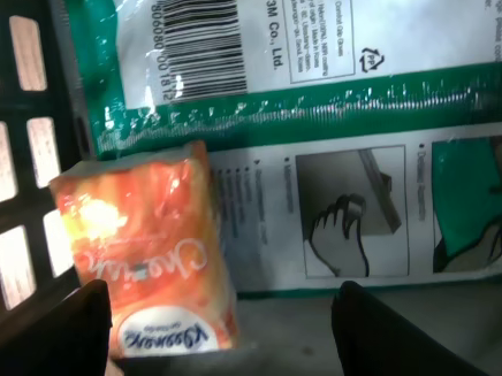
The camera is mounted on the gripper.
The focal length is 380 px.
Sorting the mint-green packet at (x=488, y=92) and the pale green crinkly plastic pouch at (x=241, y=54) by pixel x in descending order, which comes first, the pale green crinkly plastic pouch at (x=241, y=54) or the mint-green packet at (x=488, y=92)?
the mint-green packet
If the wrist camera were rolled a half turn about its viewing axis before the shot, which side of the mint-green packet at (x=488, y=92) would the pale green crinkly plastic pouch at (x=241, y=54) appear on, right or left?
right
